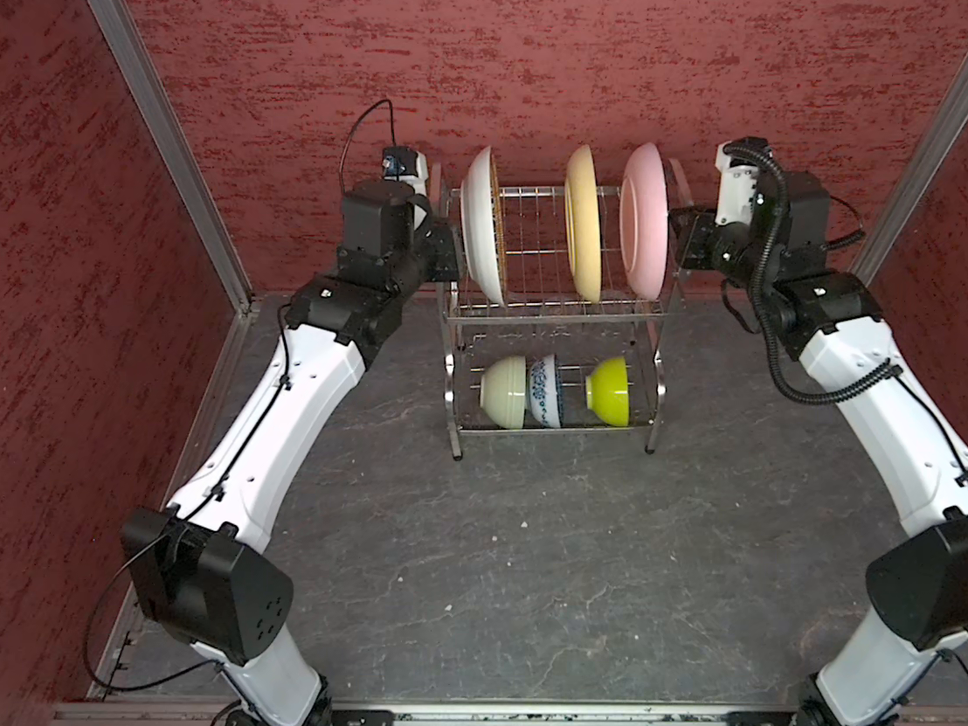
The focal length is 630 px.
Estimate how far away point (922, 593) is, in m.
0.470
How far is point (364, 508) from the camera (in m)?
0.958
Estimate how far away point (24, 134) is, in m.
0.718
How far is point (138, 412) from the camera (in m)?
0.942
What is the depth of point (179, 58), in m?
0.911
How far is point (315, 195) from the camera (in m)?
1.091
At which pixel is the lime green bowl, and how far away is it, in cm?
(608, 386), 93.5 cm
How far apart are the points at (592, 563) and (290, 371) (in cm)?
56.7
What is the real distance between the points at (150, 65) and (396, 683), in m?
0.923
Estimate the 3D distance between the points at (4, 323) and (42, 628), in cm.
36.4
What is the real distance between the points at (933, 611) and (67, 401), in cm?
93.3
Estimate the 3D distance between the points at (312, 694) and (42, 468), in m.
0.421
